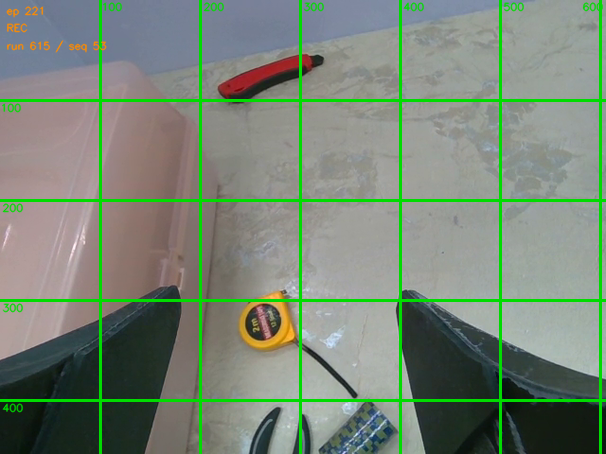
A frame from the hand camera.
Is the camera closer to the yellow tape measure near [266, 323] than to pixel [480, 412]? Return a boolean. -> false
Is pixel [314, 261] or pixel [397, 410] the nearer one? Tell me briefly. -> It's pixel [397, 410].
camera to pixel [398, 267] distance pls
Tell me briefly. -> It's about 45.4 centimeters away.
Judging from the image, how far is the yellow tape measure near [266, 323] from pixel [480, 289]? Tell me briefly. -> 22.9 centimeters or so.
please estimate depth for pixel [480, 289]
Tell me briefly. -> Estimated at 42.6 centimeters.
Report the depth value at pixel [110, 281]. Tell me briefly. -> It's about 31.2 centimeters away.
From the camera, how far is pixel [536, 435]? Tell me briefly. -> Maybe 5.9 centimeters.
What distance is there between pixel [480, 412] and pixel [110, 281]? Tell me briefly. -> About 29.6 centimeters, straight-line.
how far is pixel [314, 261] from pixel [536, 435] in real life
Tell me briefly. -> The distance is about 41.9 centimeters.
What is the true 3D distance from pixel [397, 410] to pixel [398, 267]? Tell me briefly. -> Close to 14.6 centimeters.
